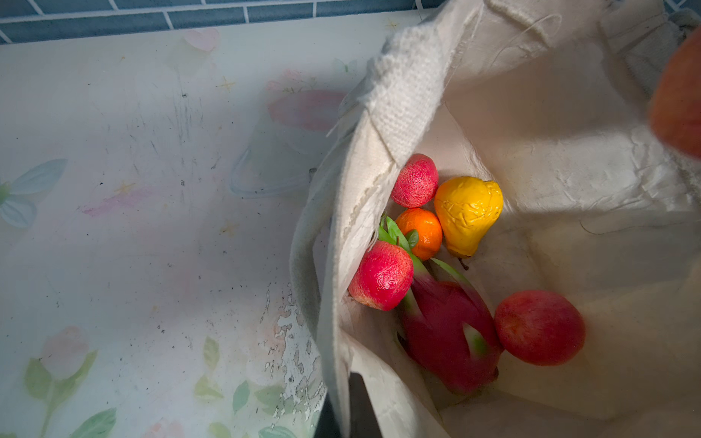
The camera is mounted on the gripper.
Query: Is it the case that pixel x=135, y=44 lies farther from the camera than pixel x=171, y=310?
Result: yep
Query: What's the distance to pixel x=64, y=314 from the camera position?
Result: about 0.255 m
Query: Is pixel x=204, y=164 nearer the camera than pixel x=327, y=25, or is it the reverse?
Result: pixel x=204, y=164
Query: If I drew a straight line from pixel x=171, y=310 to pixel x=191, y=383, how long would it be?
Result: about 0.075 m
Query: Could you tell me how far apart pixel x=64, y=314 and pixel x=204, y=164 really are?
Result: about 0.207 m
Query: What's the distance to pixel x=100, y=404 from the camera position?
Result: about 0.234 m
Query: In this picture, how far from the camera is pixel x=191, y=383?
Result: about 0.252 m
